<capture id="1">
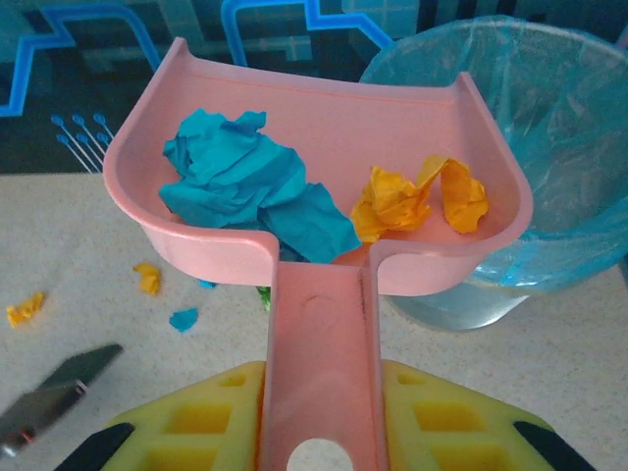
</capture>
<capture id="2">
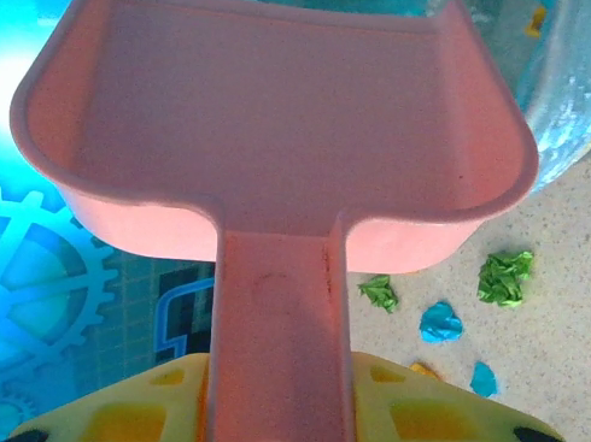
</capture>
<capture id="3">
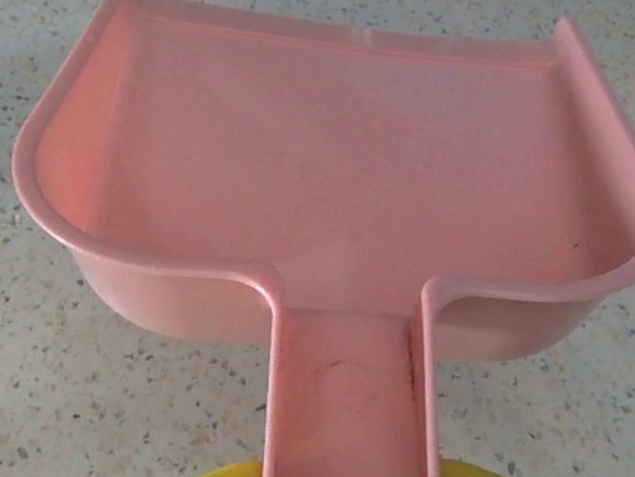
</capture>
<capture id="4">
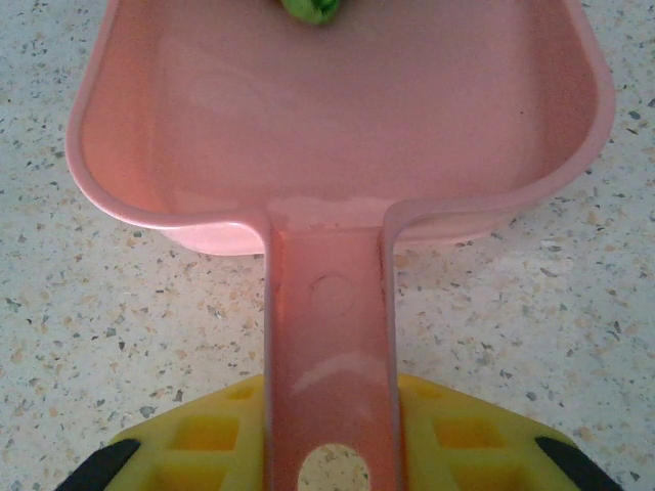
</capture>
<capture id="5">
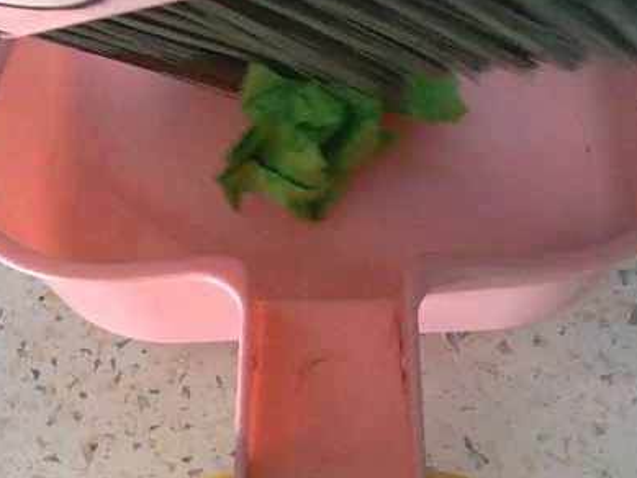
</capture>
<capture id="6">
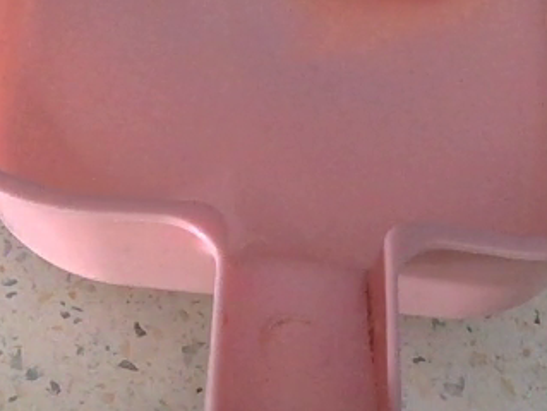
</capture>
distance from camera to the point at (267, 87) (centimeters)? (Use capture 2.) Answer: 16.6 cm.
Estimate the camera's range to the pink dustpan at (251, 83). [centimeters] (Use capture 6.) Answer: 15.6 cm.
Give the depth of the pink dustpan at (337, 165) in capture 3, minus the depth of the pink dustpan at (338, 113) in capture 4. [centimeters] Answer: 3.2 cm.
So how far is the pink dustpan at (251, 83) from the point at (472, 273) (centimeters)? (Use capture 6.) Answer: 7.3 cm.
